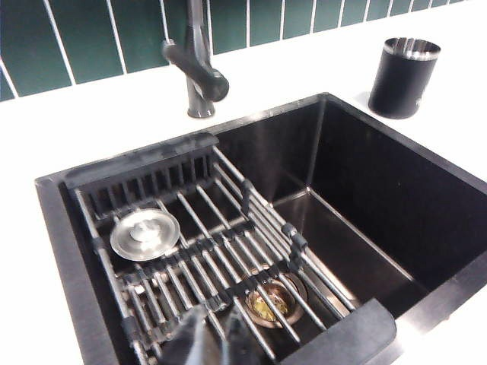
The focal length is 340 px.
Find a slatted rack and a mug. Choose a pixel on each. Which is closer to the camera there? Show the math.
Slatted rack: at (198, 250), depth ≈ 44.7 cm
Mug: at (403, 68), depth ≈ 52.3 cm
Depths: 44.7 < 52.3
Closer to the camera: slatted rack
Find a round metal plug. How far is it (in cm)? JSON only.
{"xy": [144, 234], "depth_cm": 44.3}
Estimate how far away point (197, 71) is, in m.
0.455
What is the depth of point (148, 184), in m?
0.495
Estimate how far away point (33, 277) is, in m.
0.336
